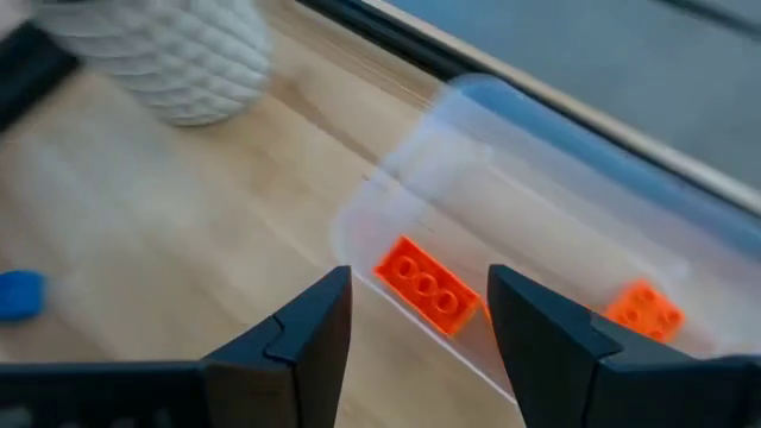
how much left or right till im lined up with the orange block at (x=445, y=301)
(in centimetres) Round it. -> right by 3 centimeters
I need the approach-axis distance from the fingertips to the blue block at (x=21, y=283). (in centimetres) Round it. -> about 16 centimeters
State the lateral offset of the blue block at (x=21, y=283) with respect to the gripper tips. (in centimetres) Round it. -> left by 29 centimeters
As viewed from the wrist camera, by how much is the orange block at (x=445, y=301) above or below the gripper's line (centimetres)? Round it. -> down by 8 centimeters
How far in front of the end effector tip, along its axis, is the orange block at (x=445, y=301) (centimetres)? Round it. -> about 12 centimeters
